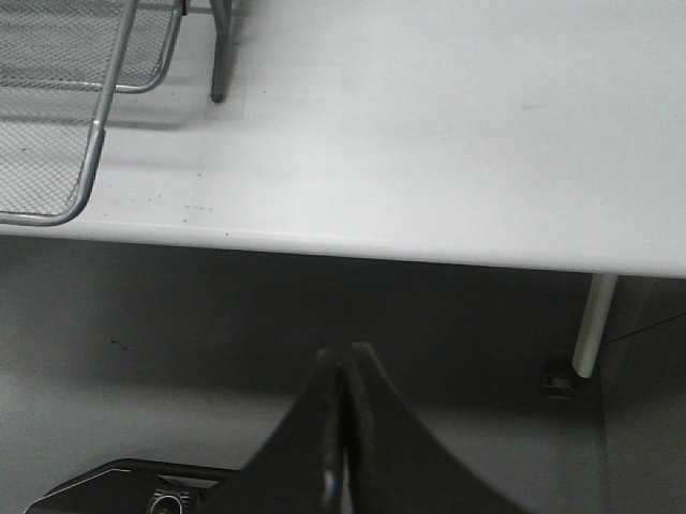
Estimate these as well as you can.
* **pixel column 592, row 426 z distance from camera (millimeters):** 1010
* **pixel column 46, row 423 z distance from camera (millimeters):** 1068
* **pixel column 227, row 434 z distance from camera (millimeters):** 1049
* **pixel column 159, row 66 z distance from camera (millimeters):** 364
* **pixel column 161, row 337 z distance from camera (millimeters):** 1118
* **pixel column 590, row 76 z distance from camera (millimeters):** 418
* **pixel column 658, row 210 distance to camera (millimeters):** 376
